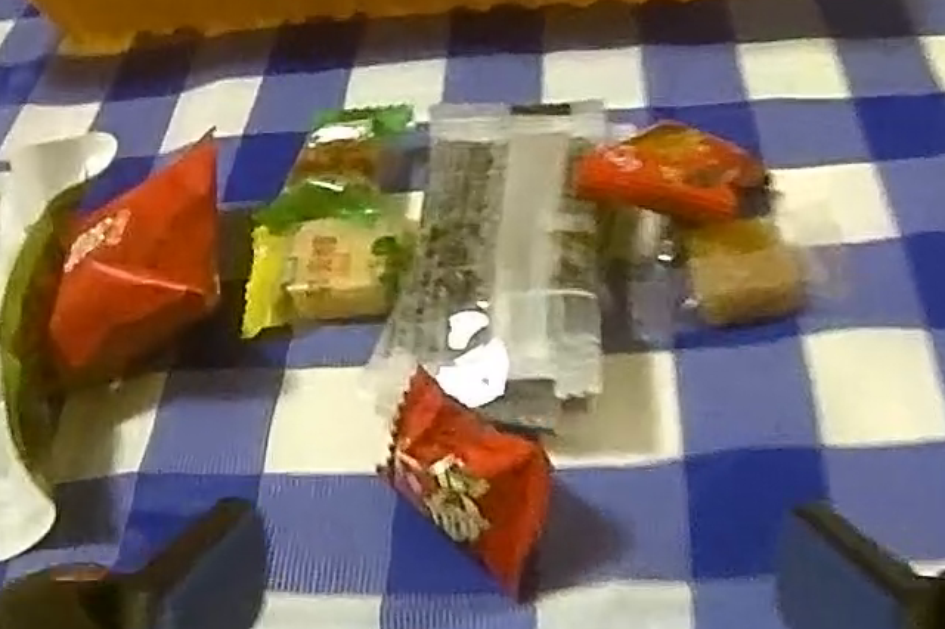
Operator: what is distance of the small red candy at (470, 495) to the camera
Give it in m. Use a full sentence.
Robot: Measured from the camera, the small red candy at (470, 495) is 0.183 meters away.
Operator: gripper aperture needed for the small red candy at (470, 495), in m? Use a full sentence.
Robot: The width across the small red candy at (470, 495) works out to 0.021 meters.
